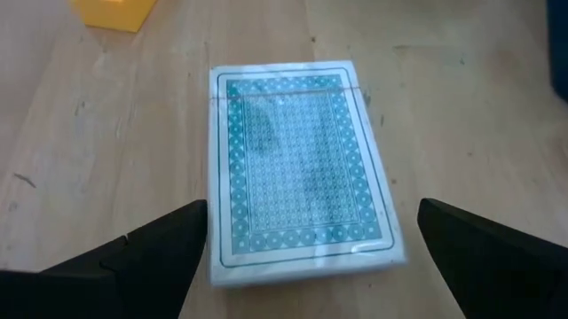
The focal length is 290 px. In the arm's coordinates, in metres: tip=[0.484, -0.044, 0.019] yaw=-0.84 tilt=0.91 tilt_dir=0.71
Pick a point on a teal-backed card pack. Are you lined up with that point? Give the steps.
Teal-backed card pack: pixel (297, 159)
Spot straight below the gripper: (313, 210)
Gap right in the picture ≈ -0.006 m
Gap up in the picture ≈ 0.017 m
Picture right, in the arm's axes = (cos(yaw), sin(yaw)) = (cos(-0.84), sin(-0.84)) = (0.667, -0.745)
Picture up, in the arm's axes = (-sin(yaw), cos(yaw)) = (0.745, 0.667)
Move = gap right × picture right + gap up × picture up = -0.006 × (0.667, -0.745) + 0.017 × (0.745, 0.667) = (0.009, 0.016) m
New position = tip + move = (0.484, -0.044) + (0.009, 0.016) = (0.493, -0.028) m
Distance to move = √(0.009² + 0.016²) = 0.018 m
Lined up (within 0.02 m)? 0.018 < 0.02, so yes
